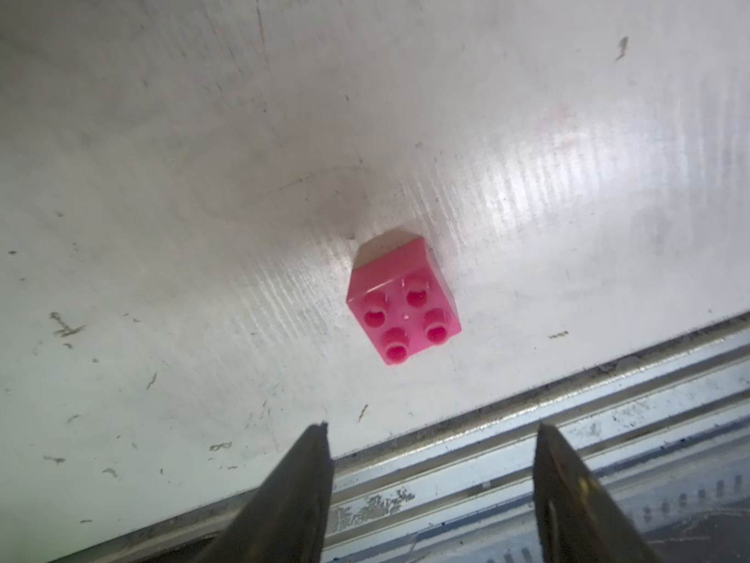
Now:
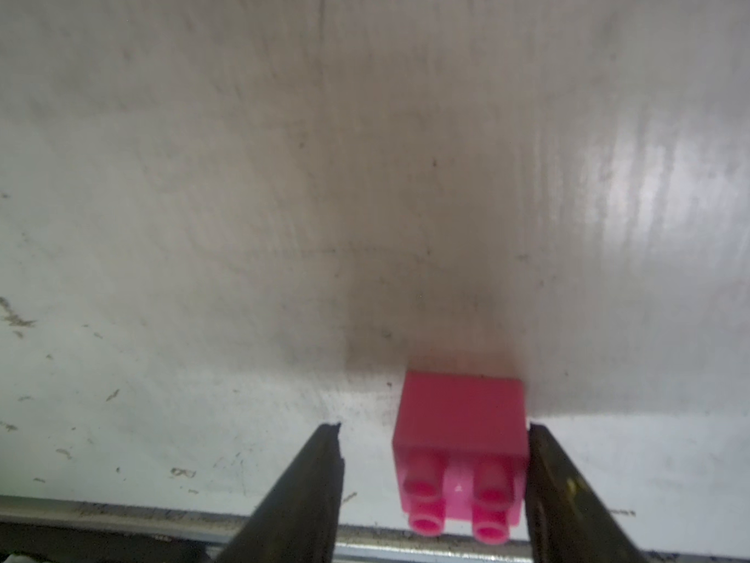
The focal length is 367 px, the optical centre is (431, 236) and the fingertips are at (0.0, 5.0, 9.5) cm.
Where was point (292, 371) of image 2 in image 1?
[292, 296]
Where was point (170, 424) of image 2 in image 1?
[204, 394]
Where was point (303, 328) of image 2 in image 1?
[292, 253]
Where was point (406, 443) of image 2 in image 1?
[359, 295]
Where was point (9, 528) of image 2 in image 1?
out of view
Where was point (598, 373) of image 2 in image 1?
[495, 217]
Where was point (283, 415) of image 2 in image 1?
[293, 343]
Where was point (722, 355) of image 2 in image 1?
[559, 174]
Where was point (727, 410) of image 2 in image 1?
[581, 215]
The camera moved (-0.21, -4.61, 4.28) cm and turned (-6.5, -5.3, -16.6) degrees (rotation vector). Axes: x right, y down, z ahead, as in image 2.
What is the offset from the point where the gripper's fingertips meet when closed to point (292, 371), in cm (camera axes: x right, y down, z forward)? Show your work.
In image 1: (292, 296)
Lens distortion: small
Corrected for the turn = (292, 296) rotated by (6.5, 5.3, 16.6) degrees = (325, 218)
Parallax in y = 218 − 371 = -153 px
Pixels from centre = 218 − 236 = -18 px
Depth = (focal length × move down − pixels from centre × move ahead) ÷ parallax = (367 × (-4.61) − (-18) × 4.28) ÷ (-153) = (-1691.87 − (-77.04)) ÷ (-153) = -1614.83 ÷ (-153) = 10.6 cm
Right of the camera ≈ -4.0 cm
Down from the camera ≈ 3.6 cm
From the fingertips = (right, down, depth) − fingertips = (-4.0, 3.6, 10.6) − (0.0, 5.0, 9.5) = (-4.0, -1.4, 1.1) cm
Between the fingers? no
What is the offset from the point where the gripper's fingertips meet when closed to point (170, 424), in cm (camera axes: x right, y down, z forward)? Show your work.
In image 1: (204, 394)
Lens distortion: small
Corrected for the turn = (204, 394) rotated by (6.5, 5.3, 16.6) degrees = (228, 281)
Parallax in y = 281 − 424 = -143 px
Pixels from centre = 281 − 236 = 45 px
Depth = (focal length × move down − pixels from centre × move ahead) ÷ parallax = (367 × (-4.61) − 45 × 4.28) ÷ (-143) = (-1691.87 − 192.6) ÷ (-143) = -1884.47 ÷ (-143) = 13.2 cm
Right of the camera ≈ -9.5 cm
Down from the camera ≈ 6.3 cm
From the fingertips = (right, down, depth) − fingertips = (-9.5, 6.3, 13.2) − (0.0, 5.0, 9.5) = (-9.5, 1.3, 3.7) cm
Between the fingers? no
